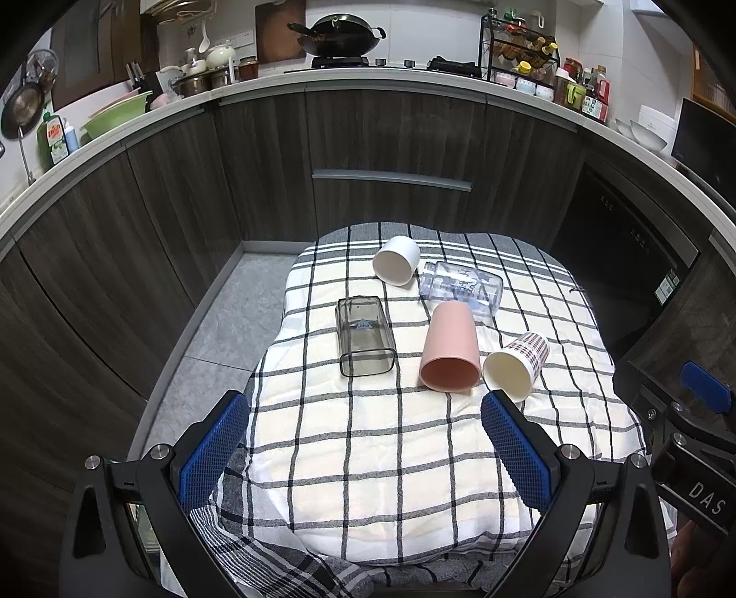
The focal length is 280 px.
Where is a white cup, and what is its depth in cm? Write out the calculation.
Position in the image: (396, 259)
Endpoints: (385, 282), (409, 238)
Apparent span = sqrt((409 - 385)^2 + (282 - 238)^2) = 50 px
Physical span: about 8.4 cm
Depth = focal length * physical span / apparent span = 280 * 8.4 / 50 = 47.0 cm
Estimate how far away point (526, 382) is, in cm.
29.1
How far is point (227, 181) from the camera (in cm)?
101.1
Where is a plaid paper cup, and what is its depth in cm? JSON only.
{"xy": [517, 363], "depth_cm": 29.5}
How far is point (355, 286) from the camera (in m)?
0.472
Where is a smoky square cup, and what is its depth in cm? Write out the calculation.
Position in the image: (365, 335)
Endpoints: (338, 339), (392, 332)
Apparent span = sqrt((392 - 338)^2 + (339 - 332)^2) = 54 px
Physical span: about 7.7 cm
Depth = focal length * physical span / apparent span = 280 * 7.7 / 54 = 39.9 cm
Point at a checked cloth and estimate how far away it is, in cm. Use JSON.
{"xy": [368, 460], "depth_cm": 28.7}
